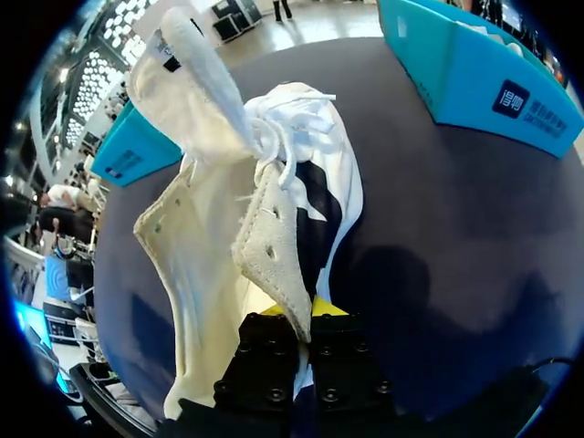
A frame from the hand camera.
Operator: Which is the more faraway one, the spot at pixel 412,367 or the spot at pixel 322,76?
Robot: The spot at pixel 322,76.
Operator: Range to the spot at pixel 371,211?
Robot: 17.2cm.
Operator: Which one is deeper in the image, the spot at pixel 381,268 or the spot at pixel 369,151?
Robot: The spot at pixel 369,151.
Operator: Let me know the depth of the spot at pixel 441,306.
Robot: 13.0cm.
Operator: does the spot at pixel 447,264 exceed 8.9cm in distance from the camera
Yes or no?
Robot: Yes.
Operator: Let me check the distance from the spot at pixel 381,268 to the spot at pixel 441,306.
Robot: 7.1cm.
